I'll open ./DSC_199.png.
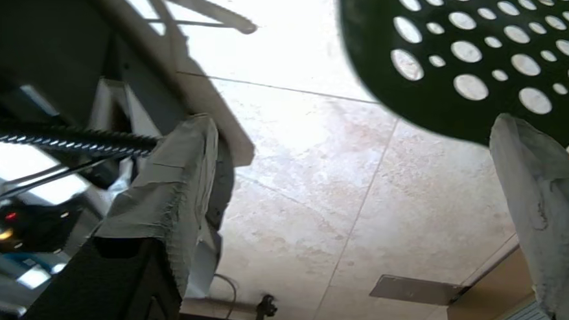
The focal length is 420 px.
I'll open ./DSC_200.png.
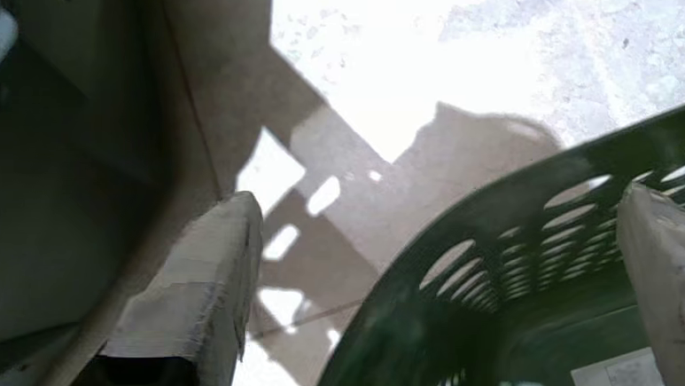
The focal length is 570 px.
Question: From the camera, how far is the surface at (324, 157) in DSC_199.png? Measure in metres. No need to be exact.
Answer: 0.76 m

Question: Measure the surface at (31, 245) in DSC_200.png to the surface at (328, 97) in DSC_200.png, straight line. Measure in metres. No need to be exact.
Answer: 0.24 m

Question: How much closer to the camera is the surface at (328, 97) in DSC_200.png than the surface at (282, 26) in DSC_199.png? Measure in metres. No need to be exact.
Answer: 0.08 m

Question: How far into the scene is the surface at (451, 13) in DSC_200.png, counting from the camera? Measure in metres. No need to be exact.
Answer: 0.47 m

